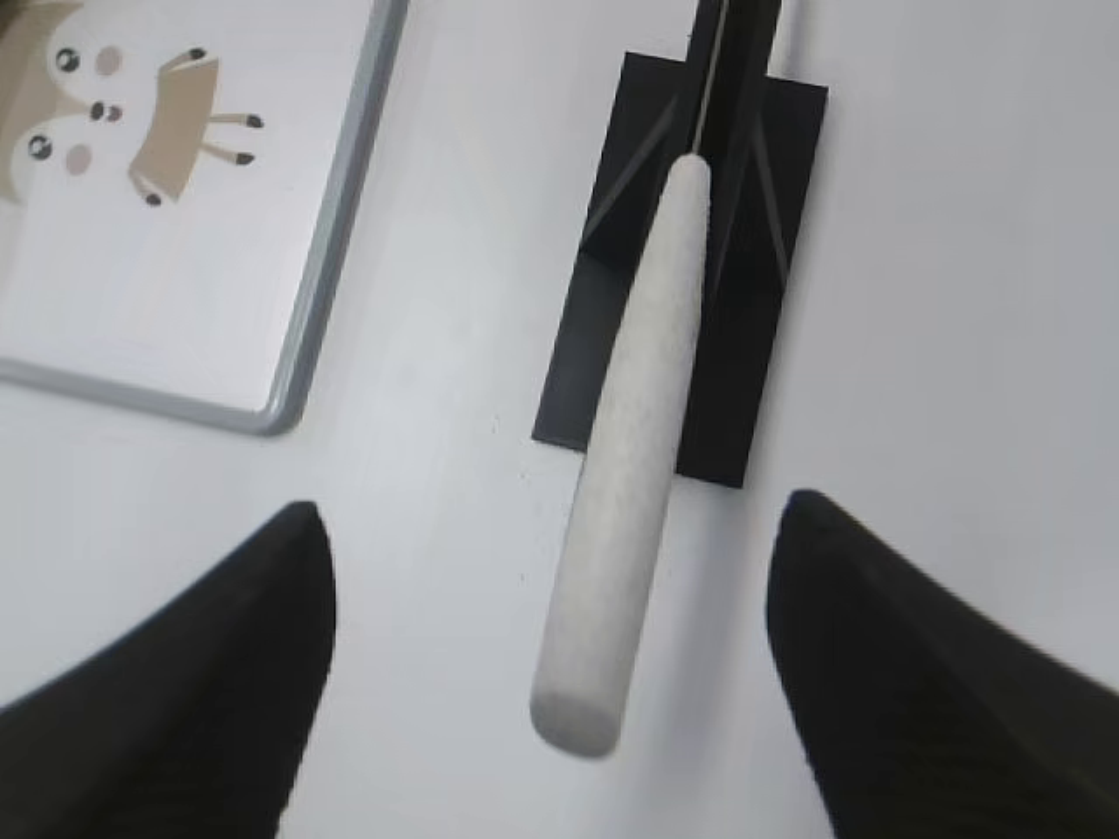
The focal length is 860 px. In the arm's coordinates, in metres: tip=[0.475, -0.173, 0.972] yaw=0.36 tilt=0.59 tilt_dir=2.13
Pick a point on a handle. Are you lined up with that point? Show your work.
Handle: pixel (600, 598)
Spot straight below the gripper: (580, 553)
Offset right in the picture ≈ 0.004 m
Offset up in the picture ≈ -0.008 m
Picture right, in the arm's axes = (cos(yaw), sin(yaw)) = (cos(0.36), sin(0.36)) = (0.936, 0.352)
Picture up, in the arm's axes = (-sin(yaw), cos(yaw)) = (-0.352, 0.936)
Move = offset right * picture right + offset up * picture up = 0.004 * (0.936, 0.352) + (-0.008) * (-0.352, 0.936) = (0.007, -0.006) m
New position = tip + move = (0.475, -0.173) + (0.007, -0.006) = (0.482, -0.179) m
Distance to move = sqrt(0.007^2 + (-0.006)^2) = 0.009 m
Lined up (within 0.02 m)? 0.009 < 0.02, so yes
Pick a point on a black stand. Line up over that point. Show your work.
Black stand: pixel (743, 296)
Spot straight below the gripper: (580, 553)
Offset right in the picture ≈ 0.049 m
Offset up in the picture ≈ 0.086 m
Picture right, in the arm's axes = (cos(yaw), sin(yaw)) = (cos(0.36), sin(0.36)) = (0.936, 0.352)
Picture up, in the arm's axes = (-sin(yaw), cos(yaw)) = (-0.352, 0.936)
Move = offset right * picture right + offset up * picture up = 0.049 * (0.936, 0.352) + 0.086 * (-0.352, 0.936) = (0.016, 0.098) m
New position = tip + move = (0.475, -0.173) + (0.016, 0.098) = (0.491, -0.075) m
Distance to move = sqrt(0.016^2 + 0.098^2) = 0.099 m
Lined up to begin with (within 0.02 m)? 0.099 >= 0.02, so no
